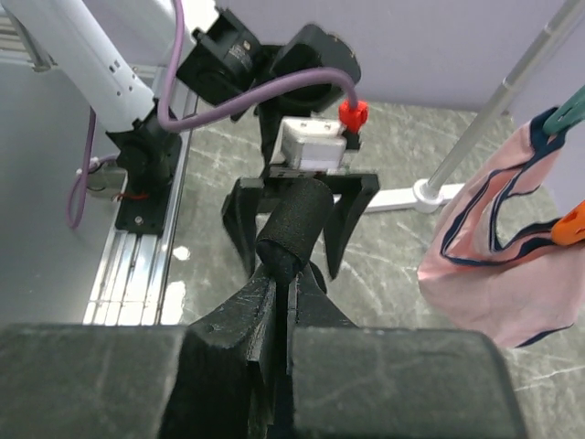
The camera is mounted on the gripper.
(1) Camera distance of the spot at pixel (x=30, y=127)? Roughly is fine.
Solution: I'd say 61 centimeters.
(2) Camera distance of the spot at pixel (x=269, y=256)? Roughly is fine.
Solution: I'd say 12 centimeters.
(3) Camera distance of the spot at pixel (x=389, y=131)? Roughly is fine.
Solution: I'd say 74 centimeters.
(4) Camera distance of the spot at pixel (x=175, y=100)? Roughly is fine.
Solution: I'd say 70 centimeters.
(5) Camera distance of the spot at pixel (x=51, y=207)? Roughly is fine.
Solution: I'd say 54 centimeters.
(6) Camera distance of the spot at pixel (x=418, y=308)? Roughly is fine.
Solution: I'd say 54 centimeters.
